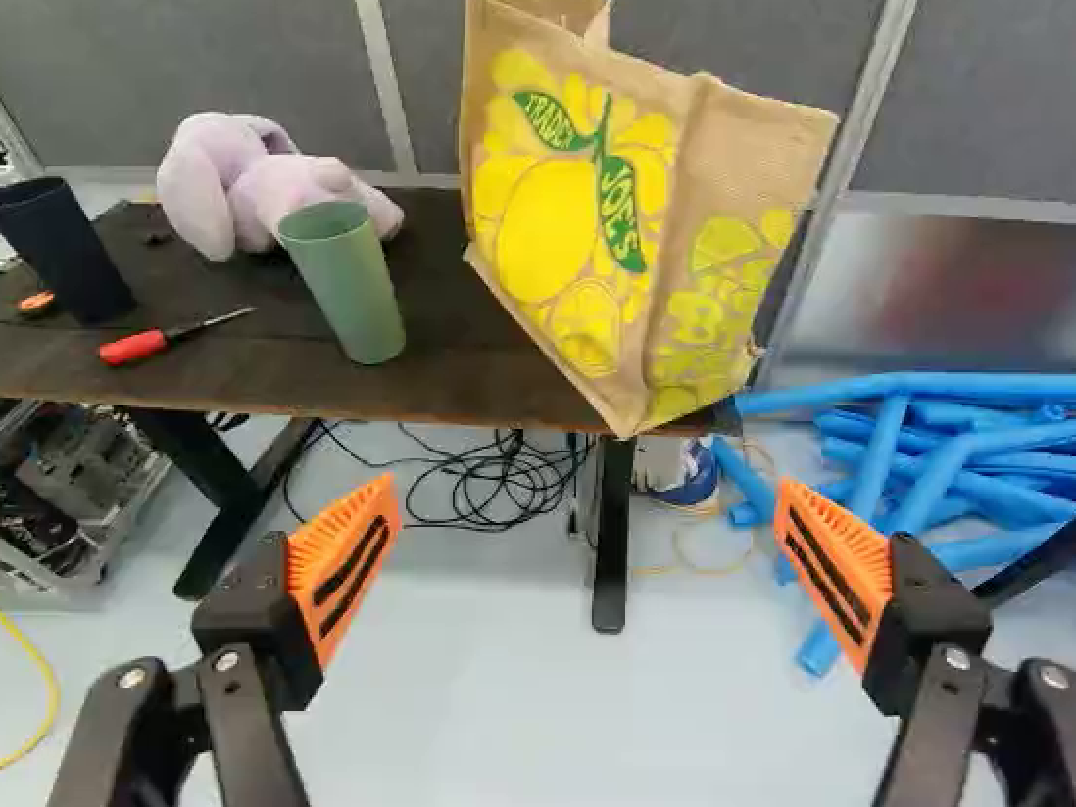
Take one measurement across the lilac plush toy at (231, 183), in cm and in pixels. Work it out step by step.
Physical size: about 24.6 cm
Edges: (157, 193), (348, 168)
Size in pixels = sqrt((348 - 157)^2 + (193 - 168)^2) = 193 px
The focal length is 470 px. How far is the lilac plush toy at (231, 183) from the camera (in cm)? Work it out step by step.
Distance from the camera = focal length * physical size / size in pixels = 470 * 24.6 / 193 = 59.9 cm
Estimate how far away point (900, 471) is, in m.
1.090
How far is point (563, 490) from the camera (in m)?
1.141
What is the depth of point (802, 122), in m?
0.278
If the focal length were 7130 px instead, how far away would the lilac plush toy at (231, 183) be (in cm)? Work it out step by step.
Distance from the camera = focal length * physical size / size in pixels = 7130 * 24.6 / 193 = 908.8 cm
